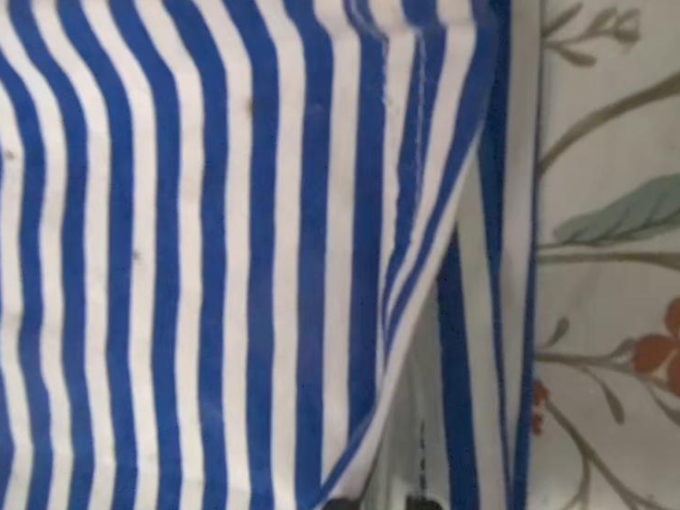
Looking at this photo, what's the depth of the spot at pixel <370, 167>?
approximately 10.1 centimeters

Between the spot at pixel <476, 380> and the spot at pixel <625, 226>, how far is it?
approximately 3.4 centimeters

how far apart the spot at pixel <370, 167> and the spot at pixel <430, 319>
approximately 2.6 centimeters

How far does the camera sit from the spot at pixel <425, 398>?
approximately 10.7 centimeters

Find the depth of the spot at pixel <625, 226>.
approximately 9.6 centimeters

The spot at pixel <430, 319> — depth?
approximately 10.4 centimeters

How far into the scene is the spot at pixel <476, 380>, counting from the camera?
approximately 10.6 centimeters

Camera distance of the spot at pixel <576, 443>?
approximately 10.7 centimeters

